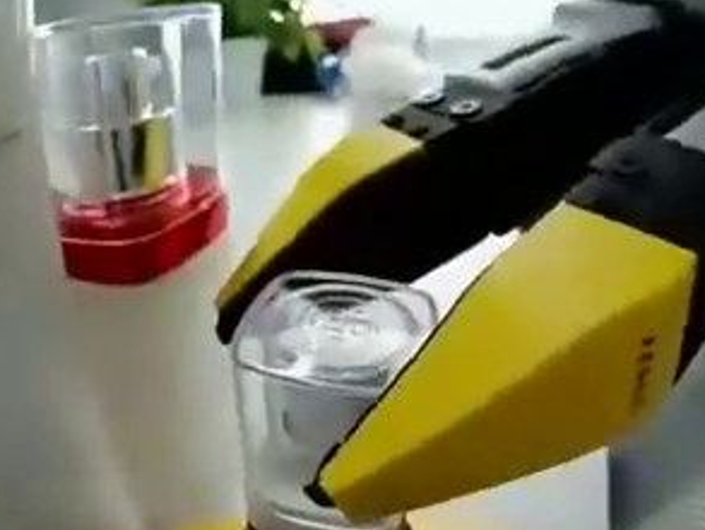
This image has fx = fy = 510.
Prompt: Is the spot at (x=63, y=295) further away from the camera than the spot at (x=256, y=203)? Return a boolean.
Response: False

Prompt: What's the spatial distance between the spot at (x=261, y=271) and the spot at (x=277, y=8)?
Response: 34.0 inches

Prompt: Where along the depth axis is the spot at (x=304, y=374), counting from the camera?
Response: 2.7 inches

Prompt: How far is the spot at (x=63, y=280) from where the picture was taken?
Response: 2.9 inches

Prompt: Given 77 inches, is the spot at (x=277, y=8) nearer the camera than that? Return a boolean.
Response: True

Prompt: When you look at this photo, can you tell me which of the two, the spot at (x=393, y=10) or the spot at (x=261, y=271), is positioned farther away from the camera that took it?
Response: The spot at (x=393, y=10)

